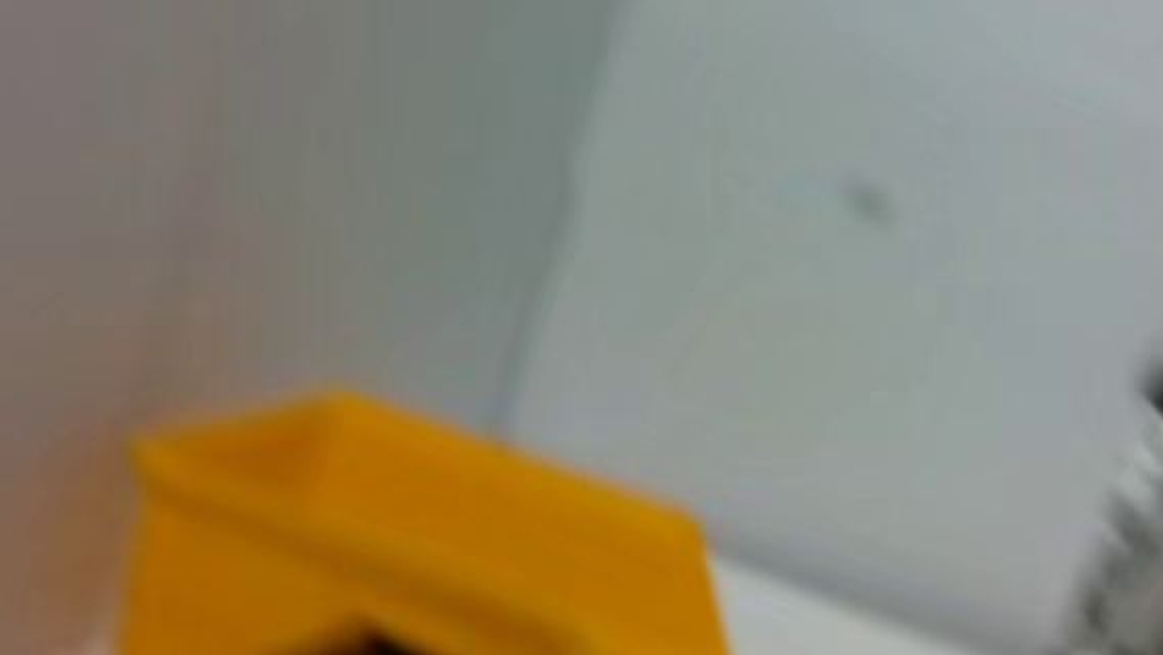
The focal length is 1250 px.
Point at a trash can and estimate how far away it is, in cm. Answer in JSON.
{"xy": [425, 559], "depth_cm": 41.5}
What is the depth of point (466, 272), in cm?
77.6
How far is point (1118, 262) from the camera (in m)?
0.780
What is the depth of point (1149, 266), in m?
0.775
